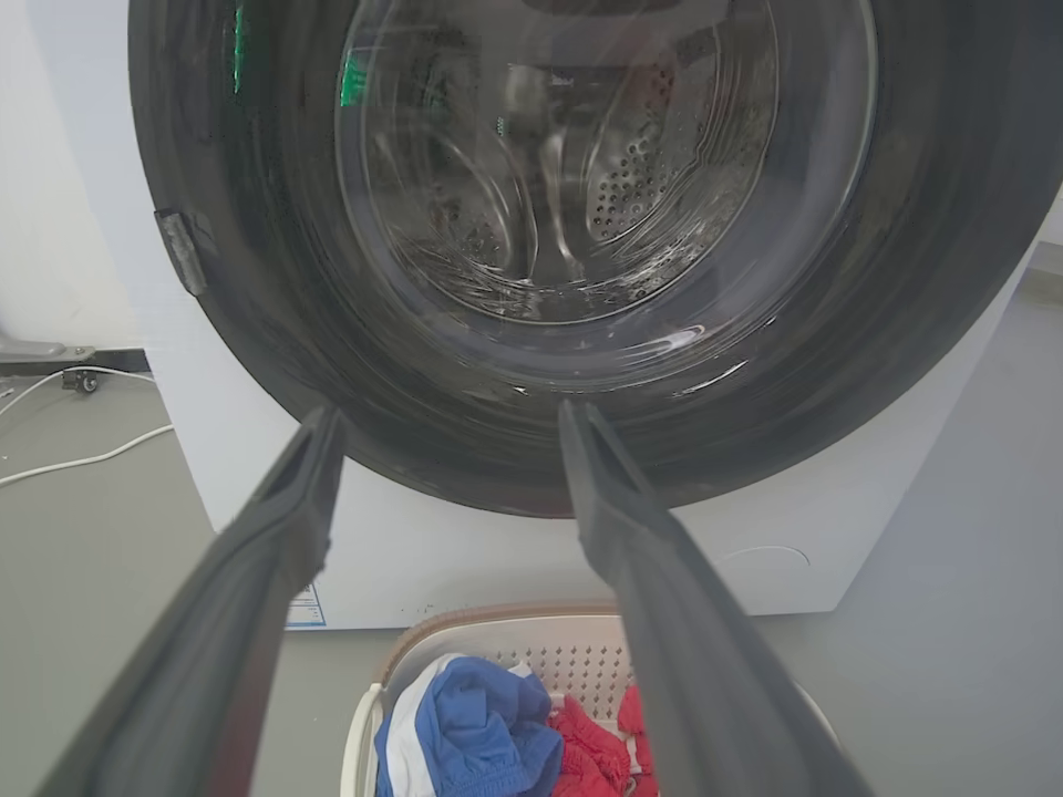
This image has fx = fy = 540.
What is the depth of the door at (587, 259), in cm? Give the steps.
True size ≈ 48.1 cm
Edge pixels: (173, 259), (1019, 259)
Size in the image = 1019 - 173 = 846 px
Distance from the camera = focal length · true size / size in the image = 540 · 48.1 / 846 = 30.7 cm
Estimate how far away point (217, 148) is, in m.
0.279
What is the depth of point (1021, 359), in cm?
100.7
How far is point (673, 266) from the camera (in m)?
0.398
